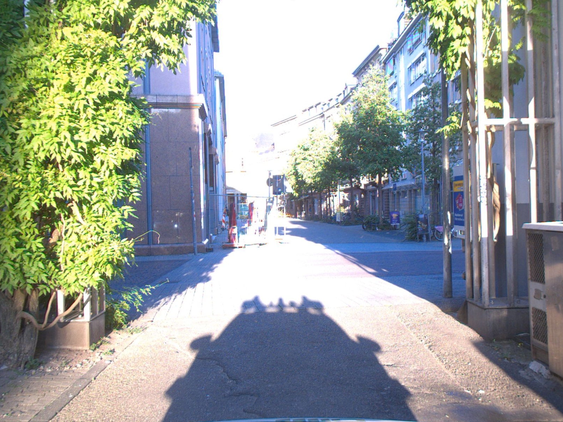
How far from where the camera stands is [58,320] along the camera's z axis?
5.76 meters

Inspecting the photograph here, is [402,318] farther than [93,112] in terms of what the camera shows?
Yes

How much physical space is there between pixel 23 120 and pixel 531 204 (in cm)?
598

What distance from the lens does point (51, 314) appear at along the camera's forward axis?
6.49 m

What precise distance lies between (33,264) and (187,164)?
15092 millimetres

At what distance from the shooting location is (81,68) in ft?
19.1

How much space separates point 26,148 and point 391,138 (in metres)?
35.8

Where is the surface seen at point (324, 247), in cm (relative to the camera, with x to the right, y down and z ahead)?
(175, 141, 2287)

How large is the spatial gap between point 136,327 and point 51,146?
276cm

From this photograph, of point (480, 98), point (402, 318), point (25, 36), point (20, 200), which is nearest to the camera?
point (20, 200)

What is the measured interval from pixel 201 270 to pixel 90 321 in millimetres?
9032

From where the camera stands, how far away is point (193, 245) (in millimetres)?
20462

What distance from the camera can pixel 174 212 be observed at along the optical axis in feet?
67.1

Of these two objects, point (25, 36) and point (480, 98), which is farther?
point (480, 98)

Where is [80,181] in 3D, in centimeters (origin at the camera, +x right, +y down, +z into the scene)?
(-206, -29, 587)

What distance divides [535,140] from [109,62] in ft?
15.2

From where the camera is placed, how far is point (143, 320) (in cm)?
779

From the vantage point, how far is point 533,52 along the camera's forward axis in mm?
6248

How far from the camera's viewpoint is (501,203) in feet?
22.1

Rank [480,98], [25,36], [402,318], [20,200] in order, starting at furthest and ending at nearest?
[402,318]
[480,98]
[25,36]
[20,200]

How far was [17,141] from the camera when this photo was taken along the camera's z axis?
5.66m

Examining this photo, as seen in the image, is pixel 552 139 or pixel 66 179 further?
pixel 552 139

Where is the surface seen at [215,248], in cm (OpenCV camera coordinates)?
(-264, 142, 2270)
